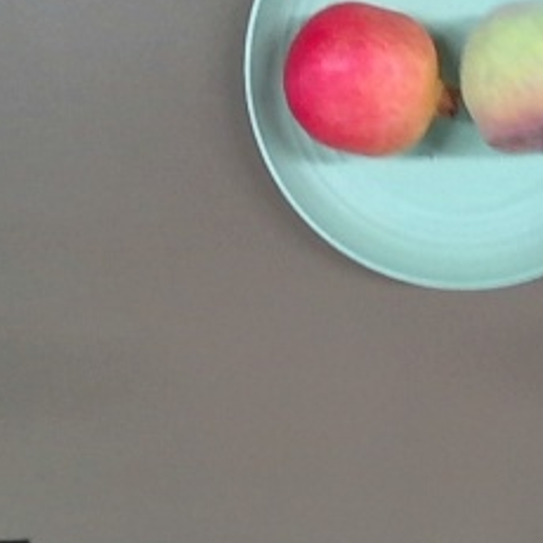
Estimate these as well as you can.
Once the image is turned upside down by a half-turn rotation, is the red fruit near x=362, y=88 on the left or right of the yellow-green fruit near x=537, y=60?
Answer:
right
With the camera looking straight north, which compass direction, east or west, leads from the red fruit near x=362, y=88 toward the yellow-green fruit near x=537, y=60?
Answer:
east
